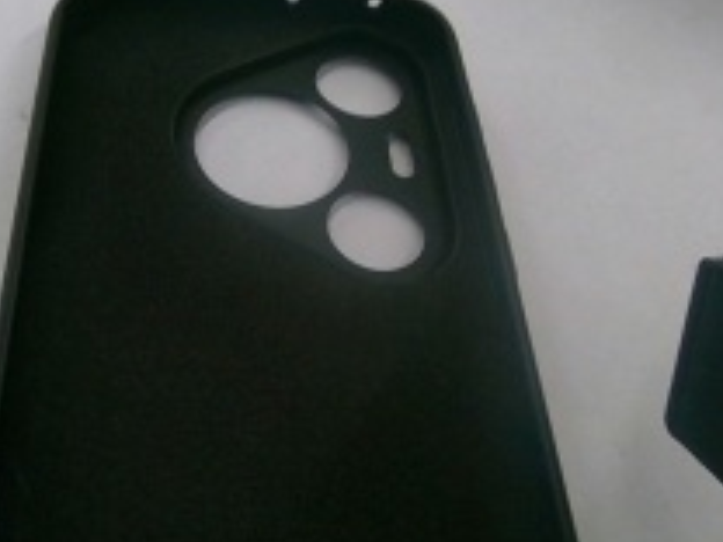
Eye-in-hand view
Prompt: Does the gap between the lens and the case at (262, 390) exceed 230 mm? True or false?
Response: False.

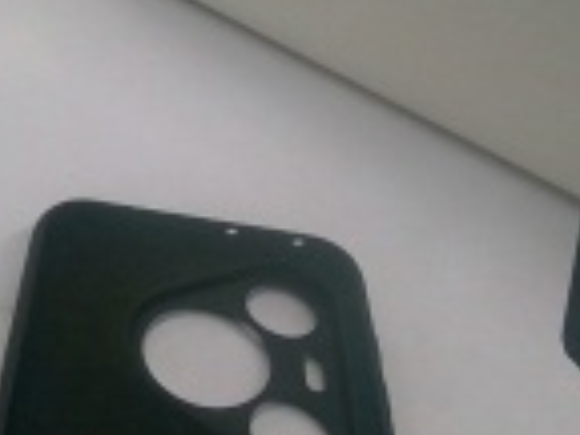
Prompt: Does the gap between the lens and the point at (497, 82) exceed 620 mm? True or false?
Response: False.

